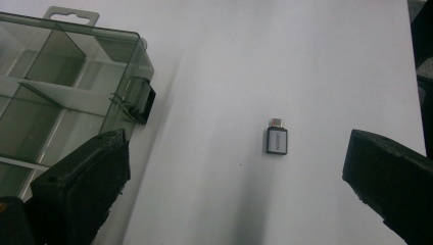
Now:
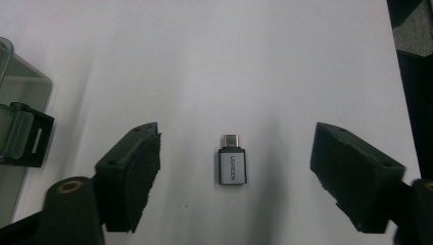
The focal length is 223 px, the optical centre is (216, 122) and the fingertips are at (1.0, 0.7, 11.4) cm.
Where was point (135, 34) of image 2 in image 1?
[211, 42]
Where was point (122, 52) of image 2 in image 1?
[201, 54]
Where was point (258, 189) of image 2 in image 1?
[295, 159]
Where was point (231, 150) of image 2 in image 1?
[277, 129]
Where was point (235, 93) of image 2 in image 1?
[282, 90]
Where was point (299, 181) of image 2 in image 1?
[326, 158]
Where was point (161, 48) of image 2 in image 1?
[230, 54]
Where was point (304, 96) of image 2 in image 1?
[335, 98]
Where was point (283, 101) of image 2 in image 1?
[318, 100]
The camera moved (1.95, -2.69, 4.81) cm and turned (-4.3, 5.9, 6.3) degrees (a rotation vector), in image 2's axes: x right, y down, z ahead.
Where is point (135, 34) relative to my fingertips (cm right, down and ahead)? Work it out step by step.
In image 1: (211, 42)
Lens distortion: small
With the camera's turn undone = (211, 42) rotated by (4.3, -5.9, -6.3) degrees = (177, 24)
Shift in x = 177 - 135 = 42 px
Pixels from centre = 177 - 216 = -39 px
Depth = (focal length · move right - pixels from centre · move ahead) / shift = (223 · 1.95 - (-39) · 4.81) / 42 = (434.85 - (-187.59)) / 42 = 622.44 / 42 = 14.8 cm
Right of the camera = (x - centre x) · depth / focal length = (135 - 216) · 14.8 / 223 = -5.4 cm
Down from the camera = (y - centre y) · depth / focal length = (34 - 122) · 14.8 / 223 = -5.8 cm
From the fingertips = (right, down, depth) - fingertips = (-5.4, -5.8, 14.8) - (1.0, 0.7, 11.4) = (-6.4, -6.5, 3.4) cm
Between the fingers? no
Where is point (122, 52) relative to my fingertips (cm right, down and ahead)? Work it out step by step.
In image 1: (201, 54)
Lens distortion: small
With the camera's turn undone = (201, 54) rotated by (4.3, -5.9, -6.3) degrees = (168, 38)
Shift in x = 168 - 122 = 46 px
Pixels from centre = 168 - 216 = -48 px
Depth = (focal length · move right - pixels from centre · move ahead) / shift = (223 · 1.95 - (-48) · 4.81) / 46 = (434.85 - (-230.88)) / 46 = 665.73 / 46 = 14.5 cm
Right of the camera = (x - centre x) · depth / focal length = (122 - 216) · 14.5 / 223 = -6.1 cm
Down from the camera = (y - centre y) · depth / focal length = (52 - 122) · 14.5 / 223 = -4.6 cm
From the fingertips = (right, down, depth) - fingertips = (-6.1, -4.6, 14.5) - (1.0, 0.7, 11.4) = (-7.1, -5.3, 3.1) cm
Between the fingers? no
